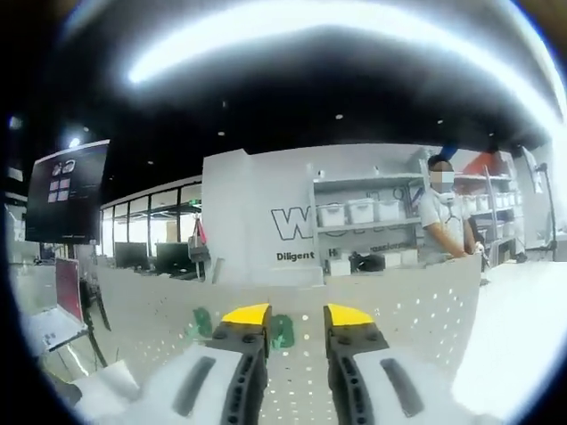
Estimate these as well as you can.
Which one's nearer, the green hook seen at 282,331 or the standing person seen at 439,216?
The green hook.
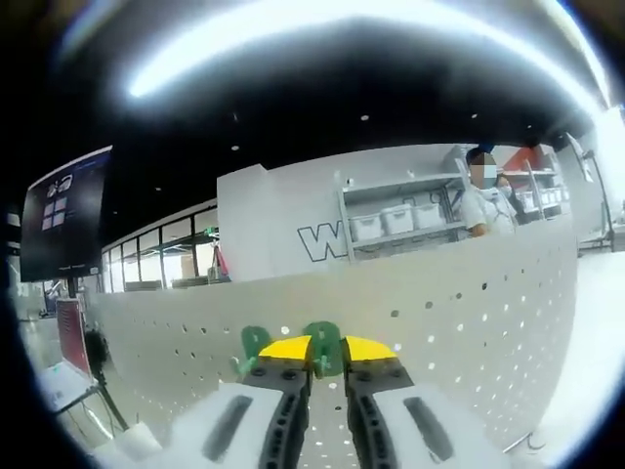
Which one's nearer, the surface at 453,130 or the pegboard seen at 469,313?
The pegboard seen at 469,313.
